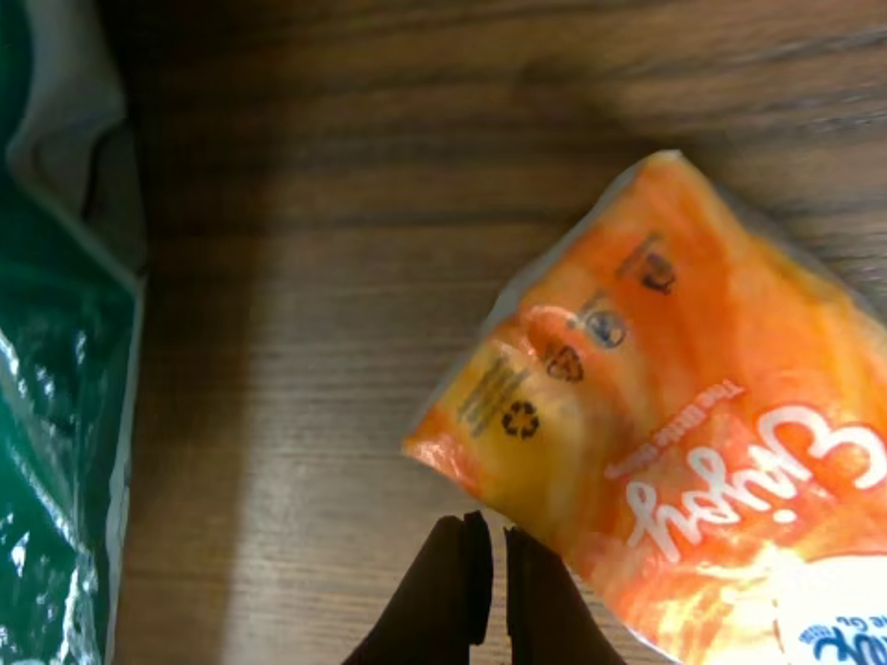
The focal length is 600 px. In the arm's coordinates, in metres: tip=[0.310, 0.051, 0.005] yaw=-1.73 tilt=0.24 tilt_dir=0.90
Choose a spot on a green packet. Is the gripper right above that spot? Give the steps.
Green packet: pixel (19, 239)
Spot straight below the gripper: (498, 496)
Offset right in the image ~ -0.061 m
Offset up in the image ~ 0.049 m
Image right, in the arm's axes = (cos(yaw), sin(yaw)) = (cos(-1.73), sin(-1.73)) = (-0.159, -0.987)
Image up, in the arm's axes = (-sin(yaw), cos(yaw)) = (0.987, -0.159)
Move = offset right * image right + offset up * image up = -0.061 * (-0.159, -0.987) + 0.049 * (0.987, -0.159) = (0.058, 0.052) m
New position = tip + move = (0.310, 0.051) + (0.058, 0.052) = (0.368, 0.103) m
Distance to move = sqrt(0.058**2 + 0.052**2) = 0.078 m
Lined up (within 0.02 m)? 0.078 >= 0.02, so no
